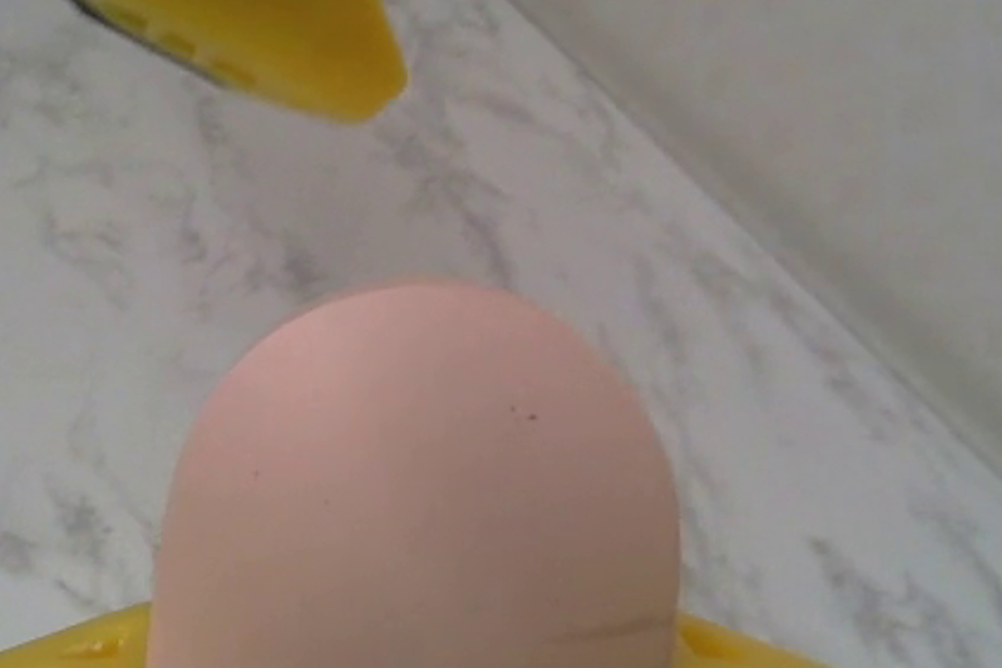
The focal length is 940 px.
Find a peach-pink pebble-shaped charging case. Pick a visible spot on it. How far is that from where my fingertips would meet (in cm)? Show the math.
Where the fingertips would meet: pixel (392, 651), depth ≈ 9.3 cm
Peach-pink pebble-shaped charging case: pixel (413, 645), depth ≈ 6.6 cm
Ahead = object depth - fingertip depth = 6.6 - 9.3 = -2.7 cm
Right of the fingertips ≈ 0.1 cm
Down from the fingertips ≈ -1.1 cm
Straight-line distance = sqrt(ahead^2 + right^2 + down^2) = sqrt((-2.7)^2 + 0.1^2 + (-1.1)^2) = 2.9 cm
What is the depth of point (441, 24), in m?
0.726
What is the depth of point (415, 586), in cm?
6.7
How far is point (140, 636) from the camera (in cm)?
8.3
